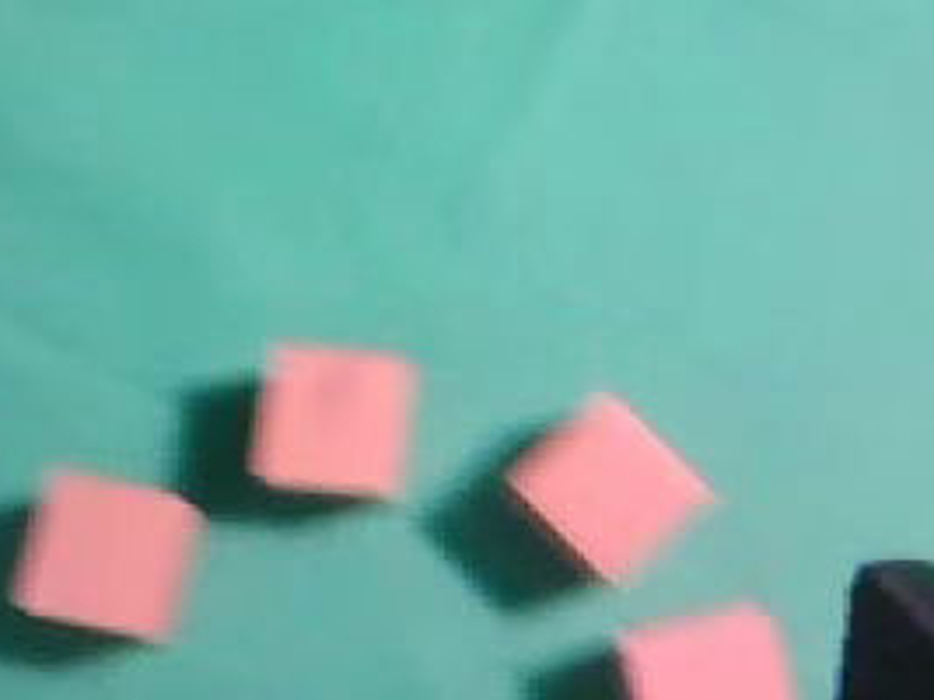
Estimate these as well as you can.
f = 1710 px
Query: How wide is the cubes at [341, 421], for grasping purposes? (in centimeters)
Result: 3.3cm
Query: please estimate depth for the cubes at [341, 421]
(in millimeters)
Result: 371mm
